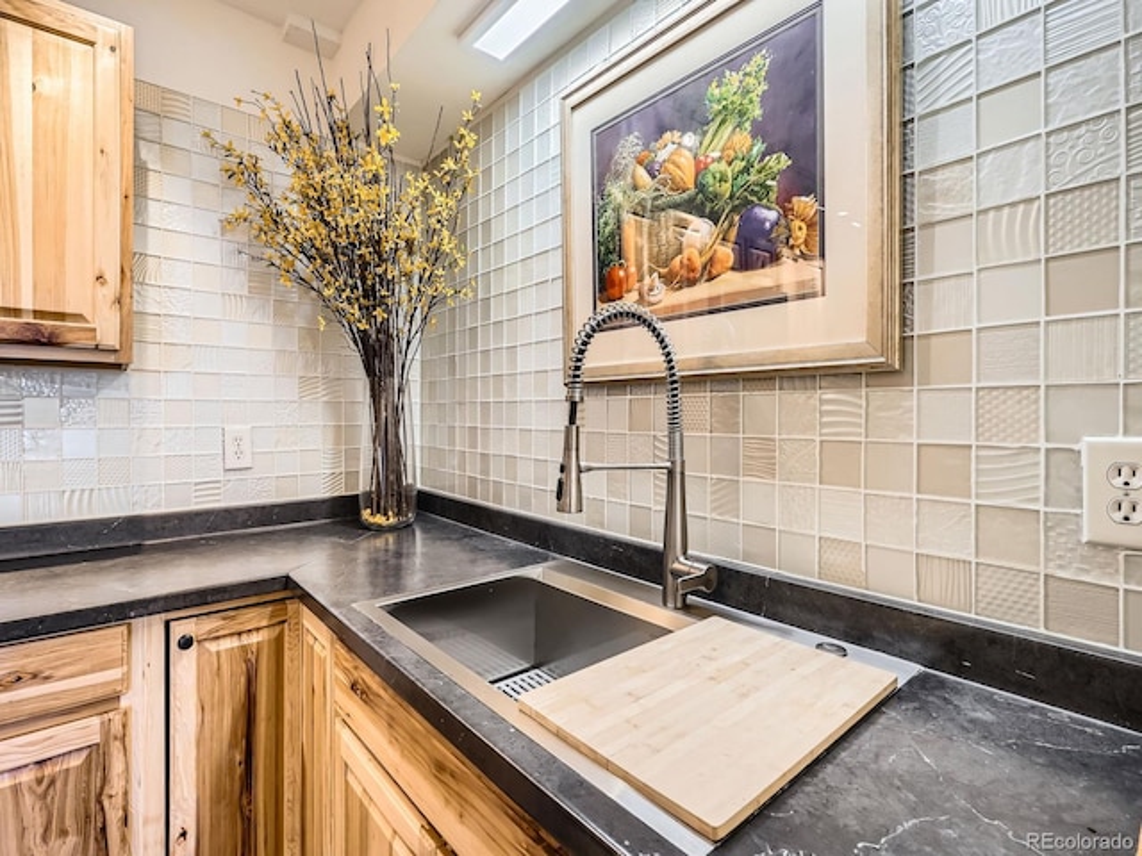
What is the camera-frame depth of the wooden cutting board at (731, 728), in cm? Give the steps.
Edge pixels: (519, 707), (896, 678)
Actual size across the view ≈ 39.5 cm
Size in the image = √((896 − 519)² + (707 − 678)²) = 378 px
Focal length ≈ 580 px
Distance = focal length × actual size ÷ size in the image = 580 × 39.5 ÷ 378 = 60.6 cm
